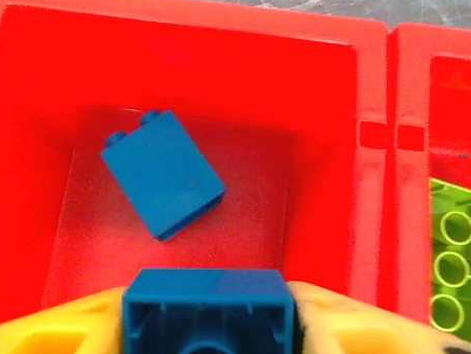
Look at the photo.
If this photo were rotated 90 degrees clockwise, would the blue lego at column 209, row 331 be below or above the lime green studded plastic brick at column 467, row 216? above
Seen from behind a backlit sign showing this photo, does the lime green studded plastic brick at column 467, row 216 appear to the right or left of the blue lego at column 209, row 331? left
